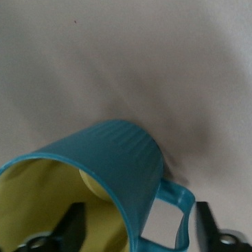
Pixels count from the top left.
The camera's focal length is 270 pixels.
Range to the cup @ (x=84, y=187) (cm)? 21.3cm
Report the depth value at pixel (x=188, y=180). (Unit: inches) 8.0in
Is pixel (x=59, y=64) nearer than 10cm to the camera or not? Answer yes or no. no
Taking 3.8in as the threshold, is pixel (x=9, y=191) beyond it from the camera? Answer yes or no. yes
